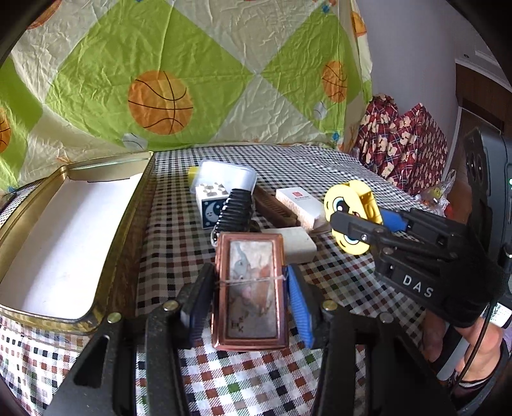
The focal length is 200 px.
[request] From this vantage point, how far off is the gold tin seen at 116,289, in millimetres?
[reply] 94 millimetres.
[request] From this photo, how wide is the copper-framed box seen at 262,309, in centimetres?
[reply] 3.9 centimetres.
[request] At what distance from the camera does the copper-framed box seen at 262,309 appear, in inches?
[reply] 3.9 inches.
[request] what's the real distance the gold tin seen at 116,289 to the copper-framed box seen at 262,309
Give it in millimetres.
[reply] 89 millimetres.
